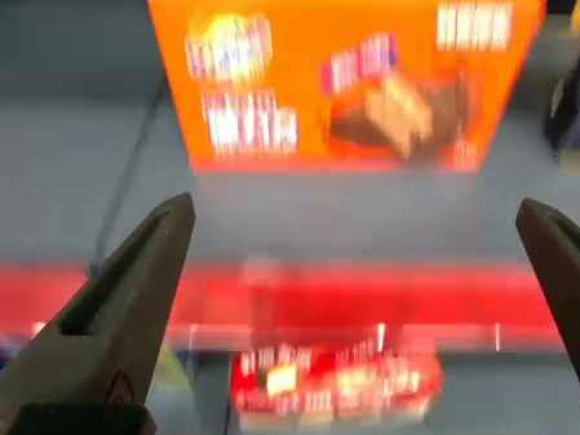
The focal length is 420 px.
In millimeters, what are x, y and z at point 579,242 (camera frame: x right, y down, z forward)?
(68, 6, 95)

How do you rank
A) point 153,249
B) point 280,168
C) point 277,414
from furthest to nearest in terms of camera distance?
point 277,414 > point 280,168 > point 153,249

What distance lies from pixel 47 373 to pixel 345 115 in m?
0.202

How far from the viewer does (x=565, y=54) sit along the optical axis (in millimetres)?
336

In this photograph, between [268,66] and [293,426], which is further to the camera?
[293,426]

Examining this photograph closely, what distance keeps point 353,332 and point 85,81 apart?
26.0 cm

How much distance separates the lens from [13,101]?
0.313 m

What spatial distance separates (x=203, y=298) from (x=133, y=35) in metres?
0.252

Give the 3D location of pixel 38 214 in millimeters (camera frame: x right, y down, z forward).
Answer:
(-135, -1, 245)

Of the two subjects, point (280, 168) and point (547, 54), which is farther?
point (547, 54)

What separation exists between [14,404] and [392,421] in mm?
540

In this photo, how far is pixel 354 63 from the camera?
222 millimetres

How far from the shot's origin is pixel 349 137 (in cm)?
25.2

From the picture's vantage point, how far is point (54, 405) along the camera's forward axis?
0.213 feet

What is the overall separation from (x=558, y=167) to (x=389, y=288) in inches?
5.59

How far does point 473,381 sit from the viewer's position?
54.8 cm

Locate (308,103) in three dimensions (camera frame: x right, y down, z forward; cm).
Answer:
(1.1, -6.3, 23.8)

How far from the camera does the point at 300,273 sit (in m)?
0.214

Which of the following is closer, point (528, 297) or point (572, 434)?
point (528, 297)

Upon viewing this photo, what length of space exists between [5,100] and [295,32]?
0.222m

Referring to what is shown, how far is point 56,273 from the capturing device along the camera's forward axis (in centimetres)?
22.2

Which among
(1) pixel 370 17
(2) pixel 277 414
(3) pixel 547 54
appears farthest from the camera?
(2) pixel 277 414

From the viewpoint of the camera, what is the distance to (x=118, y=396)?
8.0cm
